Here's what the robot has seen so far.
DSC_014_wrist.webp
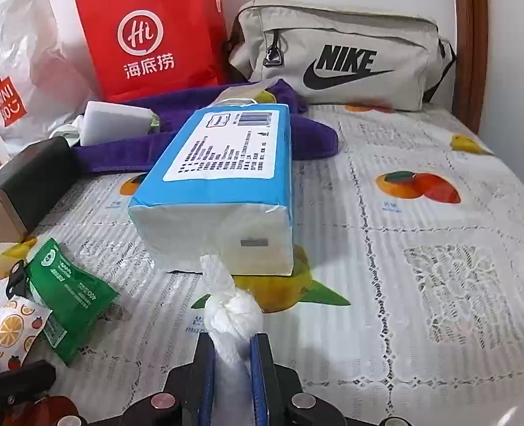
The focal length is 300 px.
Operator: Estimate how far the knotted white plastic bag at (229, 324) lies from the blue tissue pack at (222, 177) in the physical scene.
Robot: approx. 3.3in
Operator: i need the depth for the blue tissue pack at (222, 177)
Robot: approx. 6.5in
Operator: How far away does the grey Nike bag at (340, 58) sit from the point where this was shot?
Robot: approx. 16.0in
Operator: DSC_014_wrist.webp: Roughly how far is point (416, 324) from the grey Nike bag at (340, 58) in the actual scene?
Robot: approx. 15.6in
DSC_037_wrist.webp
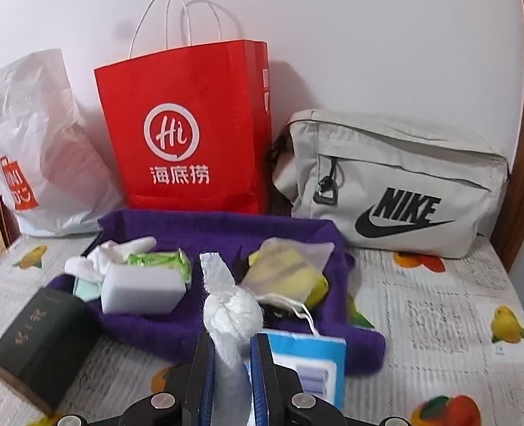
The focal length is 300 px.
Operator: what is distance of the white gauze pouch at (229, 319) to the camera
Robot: approx. 4.4in
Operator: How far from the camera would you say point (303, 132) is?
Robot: approx. 15.5in
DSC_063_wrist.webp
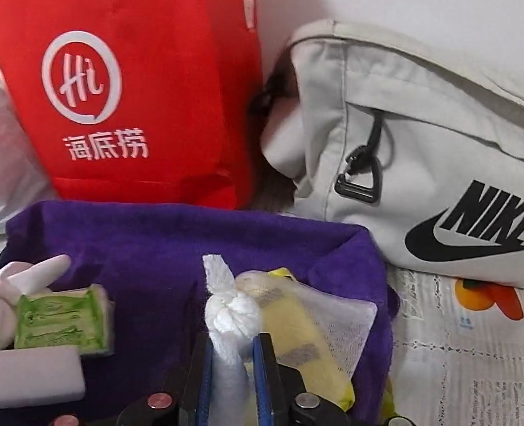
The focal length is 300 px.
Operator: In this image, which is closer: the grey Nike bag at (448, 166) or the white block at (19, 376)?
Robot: the white block
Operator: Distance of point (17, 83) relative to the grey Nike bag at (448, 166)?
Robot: approx. 14.1in
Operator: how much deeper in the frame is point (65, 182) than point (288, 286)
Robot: approx. 4.3in
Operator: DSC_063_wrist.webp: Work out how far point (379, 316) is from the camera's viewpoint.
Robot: approx. 6.3in
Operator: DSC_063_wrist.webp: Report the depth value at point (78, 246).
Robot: approx. 10.1in
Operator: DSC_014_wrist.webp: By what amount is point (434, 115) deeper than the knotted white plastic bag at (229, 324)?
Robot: approx. 12.7in
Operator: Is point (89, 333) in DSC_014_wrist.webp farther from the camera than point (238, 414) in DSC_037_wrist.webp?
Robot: yes
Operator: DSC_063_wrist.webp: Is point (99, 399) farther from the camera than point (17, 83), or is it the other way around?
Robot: point (17, 83)
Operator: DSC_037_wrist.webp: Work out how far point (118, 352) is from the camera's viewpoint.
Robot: approx. 10.5in
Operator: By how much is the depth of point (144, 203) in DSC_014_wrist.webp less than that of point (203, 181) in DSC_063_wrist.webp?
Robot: 3.3in
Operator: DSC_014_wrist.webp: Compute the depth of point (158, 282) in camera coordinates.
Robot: approx. 7.1in
